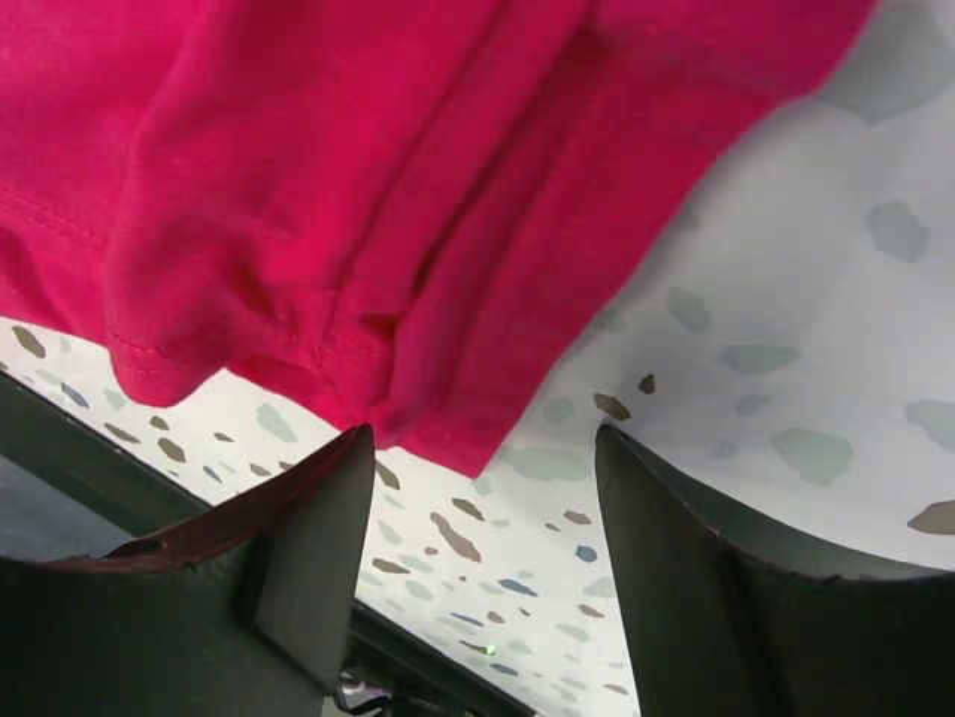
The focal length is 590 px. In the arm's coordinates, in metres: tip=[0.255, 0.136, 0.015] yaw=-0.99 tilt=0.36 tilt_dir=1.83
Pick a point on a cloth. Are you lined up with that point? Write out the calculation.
Cloth: at (369, 208)
Going straight down, the gripper lands at: (490, 424)
Error right in the image ≈ -0.017 m
Error up in the image ≈ 0.067 m
Image right, in the arm's axes = (cos(yaw), sin(yaw)) = (cos(-0.99), sin(-0.99)) = (0.549, -0.836)
Image up, in the arm's axes = (-sin(yaw), cos(yaw)) = (0.836, 0.549)
Move = error right × image right + error up × image up = -0.017 × (0.549, -0.836) + 0.067 × (0.836, 0.549) = (0.047, 0.051) m
New position = tip + move = (0.255, 0.136) + (0.047, 0.051) = (0.302, 0.187) m
Length of the move = √(0.047² + 0.051²) = 0.069 m
Lined up (within 0.02 m)? 0.069 ≥ 0.02, so no
